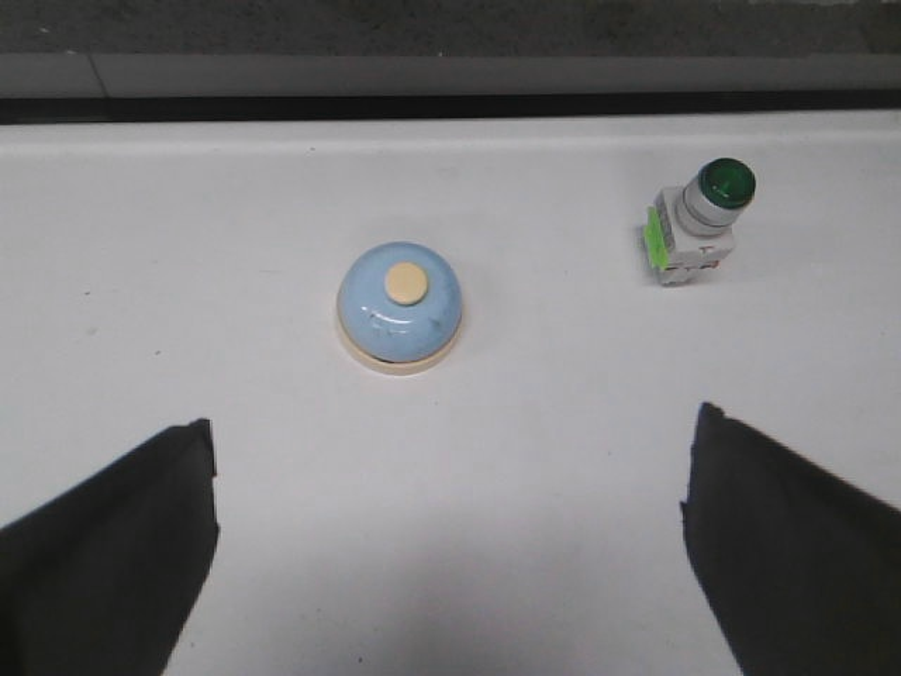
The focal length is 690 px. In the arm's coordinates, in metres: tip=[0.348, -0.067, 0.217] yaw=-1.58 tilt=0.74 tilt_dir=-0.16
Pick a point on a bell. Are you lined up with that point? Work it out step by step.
Bell: at (401, 309)
Going straight down, the gripper lands at: (366, 552)
Gap right in the image ≈ 0.005 m
Gap up in the image ≈ 0.097 m
Image right, in the arm's axes = (cos(yaw), sin(yaw)) = (cos(-1.58), sin(-1.58)) = (-0.009, -1.000)
Image up, in the arm's axes = (-sin(yaw), cos(yaw)) = (1.000, -0.009)
Move = gap right × image right + gap up × image up = 0.005 × (-0.009, -1.000) + 0.097 × (1.000, -0.009) = (0.097, -0.006) m
New position = tip + move = (0.348, -0.067) + (0.097, -0.006) = (0.445, -0.073) m
Length of the move = √(0.097² + (-0.006)²) = 0.097 m
Lined up (within 0.02 m)? 0.097 ≥ 0.02, so no
